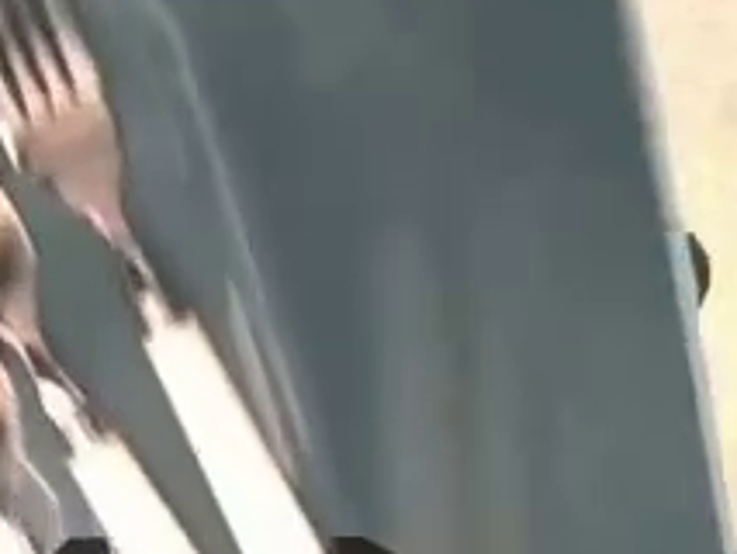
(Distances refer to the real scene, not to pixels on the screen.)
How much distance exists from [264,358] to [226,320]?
0.012 m

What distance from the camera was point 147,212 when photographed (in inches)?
9.50

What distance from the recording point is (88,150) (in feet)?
0.773

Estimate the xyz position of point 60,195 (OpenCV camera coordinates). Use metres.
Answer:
(-0.065, -0.018, 0.234)

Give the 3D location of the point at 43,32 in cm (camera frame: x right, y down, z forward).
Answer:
(-6.7, -5.1, 23.0)

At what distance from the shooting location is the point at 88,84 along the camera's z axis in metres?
0.235

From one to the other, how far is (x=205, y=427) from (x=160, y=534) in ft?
0.089

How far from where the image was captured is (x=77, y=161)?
23.5 cm

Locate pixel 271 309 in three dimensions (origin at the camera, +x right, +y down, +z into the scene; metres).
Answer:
(-0.022, 0.007, 0.251)

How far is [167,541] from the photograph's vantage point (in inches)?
9.89

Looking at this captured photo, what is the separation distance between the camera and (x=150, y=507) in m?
0.248

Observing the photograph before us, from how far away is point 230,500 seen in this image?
256mm

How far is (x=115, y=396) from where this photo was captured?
242 mm

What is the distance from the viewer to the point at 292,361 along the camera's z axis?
0.826 ft
